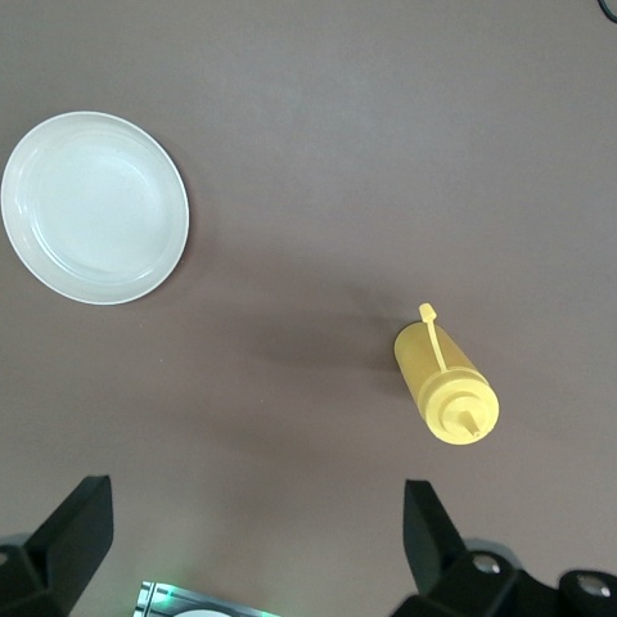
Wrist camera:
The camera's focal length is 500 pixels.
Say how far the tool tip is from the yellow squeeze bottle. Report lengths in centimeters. 27.8 cm
